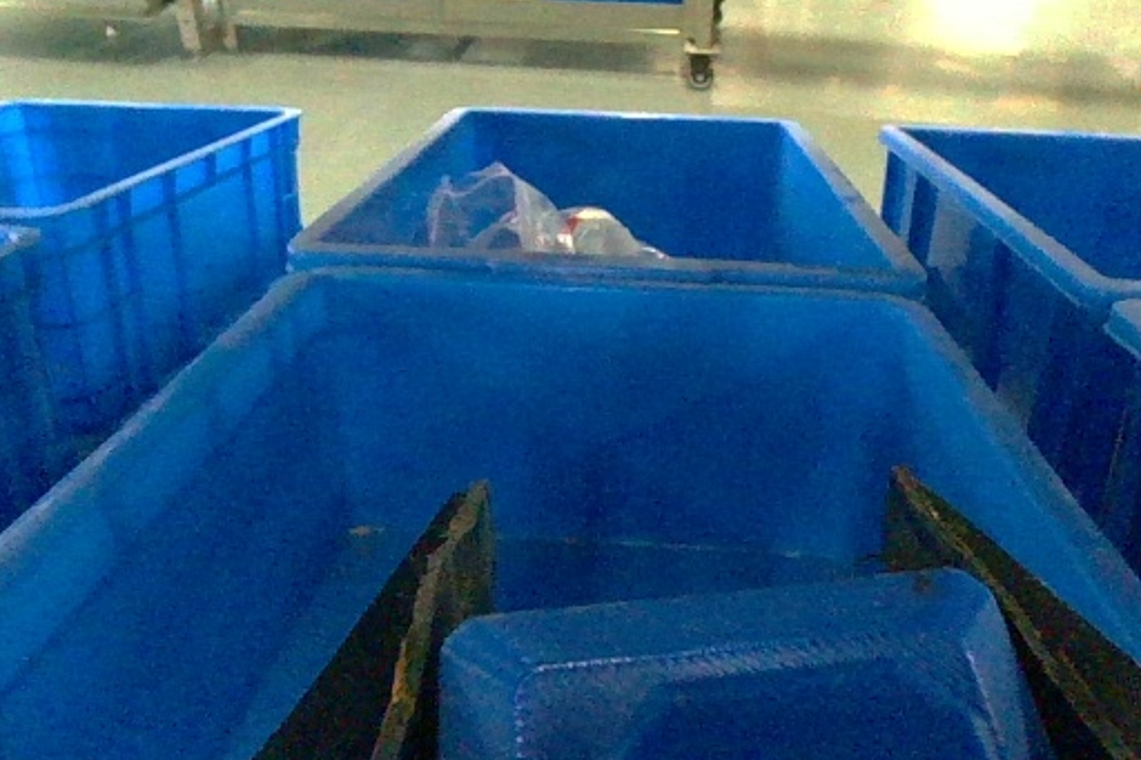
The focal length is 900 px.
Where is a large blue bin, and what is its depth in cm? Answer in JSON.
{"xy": [752, 179], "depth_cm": 89.6}
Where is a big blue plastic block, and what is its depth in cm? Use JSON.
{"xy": [1035, 232], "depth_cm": 56.7}
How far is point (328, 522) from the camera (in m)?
0.481
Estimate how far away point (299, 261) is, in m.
0.483
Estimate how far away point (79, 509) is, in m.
0.270
